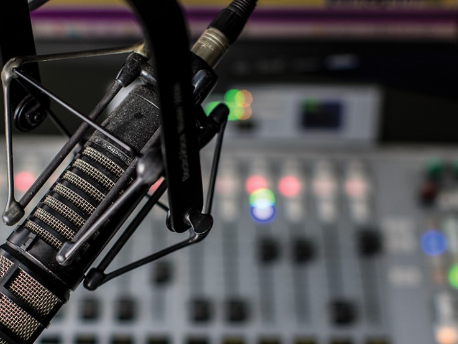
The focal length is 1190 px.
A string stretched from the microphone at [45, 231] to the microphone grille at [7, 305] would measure 5 centimetres.
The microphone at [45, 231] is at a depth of 75 centimetres.
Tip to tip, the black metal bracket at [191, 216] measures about 14 centimetres.
